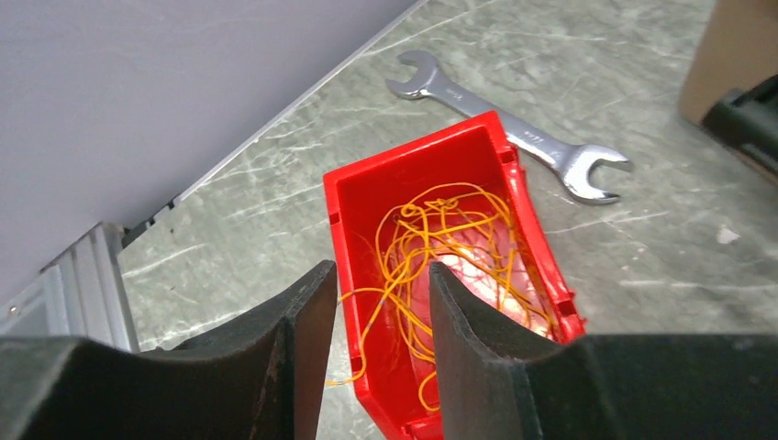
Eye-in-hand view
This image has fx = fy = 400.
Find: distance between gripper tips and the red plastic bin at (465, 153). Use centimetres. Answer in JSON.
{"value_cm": 13.3}

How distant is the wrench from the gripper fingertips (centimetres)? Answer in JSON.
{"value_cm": 20.0}

